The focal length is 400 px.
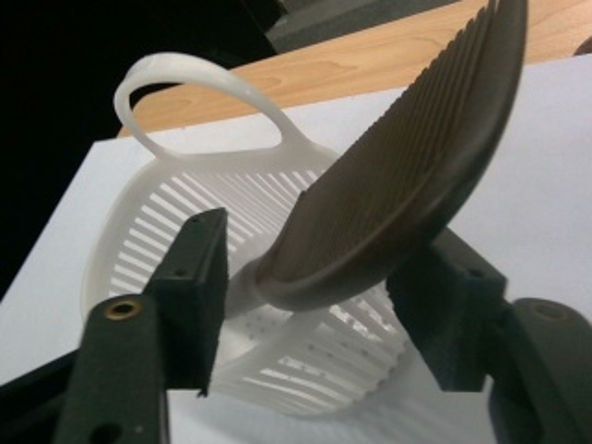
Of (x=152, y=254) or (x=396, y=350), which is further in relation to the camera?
(x=152, y=254)

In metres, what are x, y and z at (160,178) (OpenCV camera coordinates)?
(-0.071, -0.023, 0.206)

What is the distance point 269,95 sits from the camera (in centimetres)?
38.4

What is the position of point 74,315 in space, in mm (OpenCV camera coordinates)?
(-200, 85, 351)

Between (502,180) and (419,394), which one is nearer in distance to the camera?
(419,394)

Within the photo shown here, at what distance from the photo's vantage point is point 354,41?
35.3 centimetres

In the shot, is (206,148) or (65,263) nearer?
(206,148)

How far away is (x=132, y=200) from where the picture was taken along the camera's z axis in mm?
206

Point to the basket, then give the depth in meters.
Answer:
(150, 230), 0.215 meters

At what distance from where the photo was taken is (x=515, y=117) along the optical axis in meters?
0.211

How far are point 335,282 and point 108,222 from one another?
6.74 inches

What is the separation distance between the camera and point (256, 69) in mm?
426

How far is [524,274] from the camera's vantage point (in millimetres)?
173

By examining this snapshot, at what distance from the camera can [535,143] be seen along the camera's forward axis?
0.199m

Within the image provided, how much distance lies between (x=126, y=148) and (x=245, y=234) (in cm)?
28.6

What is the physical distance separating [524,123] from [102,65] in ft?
4.020

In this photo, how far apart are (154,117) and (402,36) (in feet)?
1.089

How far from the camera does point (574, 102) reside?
19.8 cm
